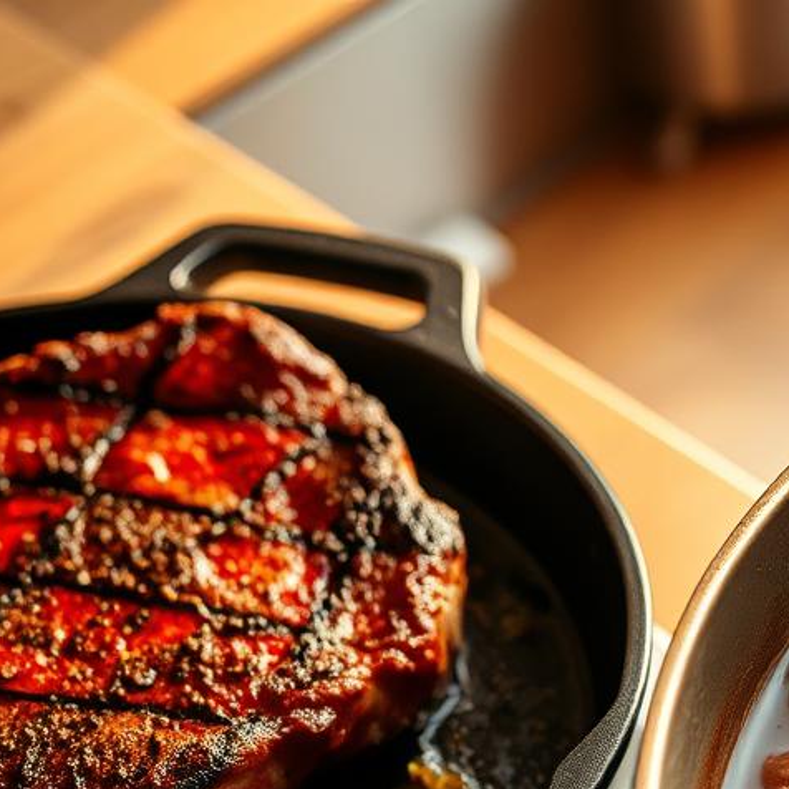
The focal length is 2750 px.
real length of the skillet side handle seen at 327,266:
10.5cm
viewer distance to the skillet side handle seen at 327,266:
73.9cm
